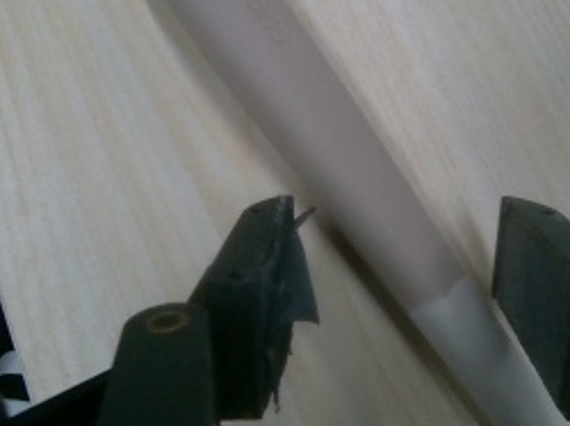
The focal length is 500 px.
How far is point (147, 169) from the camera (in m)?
0.118
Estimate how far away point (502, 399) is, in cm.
10.0
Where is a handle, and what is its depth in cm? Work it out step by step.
Position in the image: (324, 133)
Endpoints: (336, 222), (403, 174)
Apparent span = √((403 − 336)² + (222 − 174)²) = 82 px
Real span ≈ 1.8 cm
Depth = focal length × real span / apparent span = 500 × 1.8 / 82 = 11.0 cm
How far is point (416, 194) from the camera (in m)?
0.109
